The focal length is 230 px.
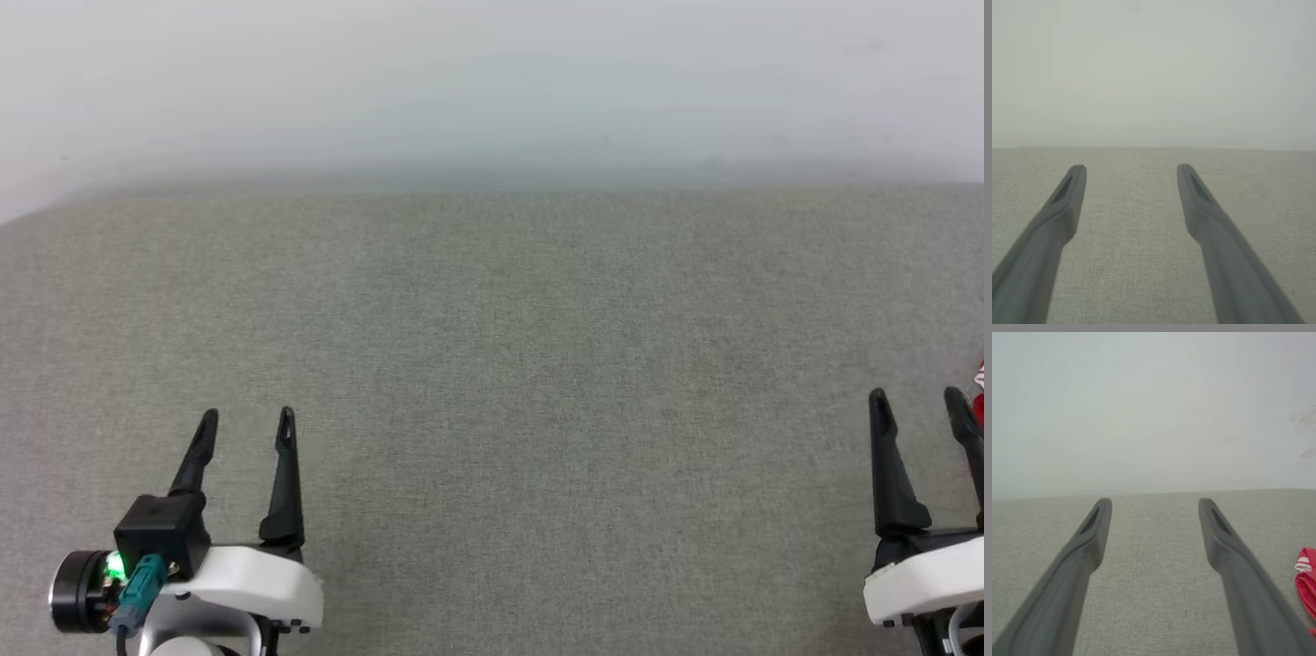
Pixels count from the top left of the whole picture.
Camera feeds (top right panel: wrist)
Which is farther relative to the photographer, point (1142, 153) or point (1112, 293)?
point (1142, 153)

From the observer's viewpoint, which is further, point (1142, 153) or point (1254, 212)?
point (1142, 153)

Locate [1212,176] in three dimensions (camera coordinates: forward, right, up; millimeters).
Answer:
(376, 94, -23)

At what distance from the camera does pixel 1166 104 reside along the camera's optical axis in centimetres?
58.8

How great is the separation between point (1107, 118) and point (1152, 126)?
12.2 cm

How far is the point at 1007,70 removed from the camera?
52.2 centimetres

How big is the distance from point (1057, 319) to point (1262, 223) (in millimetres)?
242

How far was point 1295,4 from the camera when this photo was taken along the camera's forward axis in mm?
493

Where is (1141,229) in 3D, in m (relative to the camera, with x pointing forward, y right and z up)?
(0.270, -0.015, -0.079)

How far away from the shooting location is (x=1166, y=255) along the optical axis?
24.3 centimetres

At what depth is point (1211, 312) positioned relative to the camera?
0.662 ft

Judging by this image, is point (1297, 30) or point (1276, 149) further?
point (1276, 149)

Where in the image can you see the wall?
[1142, 64]

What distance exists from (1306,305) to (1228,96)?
482mm

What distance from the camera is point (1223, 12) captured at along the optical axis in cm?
49.1

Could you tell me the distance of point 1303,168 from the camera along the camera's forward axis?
1.359 feet

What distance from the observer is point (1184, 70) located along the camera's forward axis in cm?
54.8

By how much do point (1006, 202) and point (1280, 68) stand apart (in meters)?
0.636
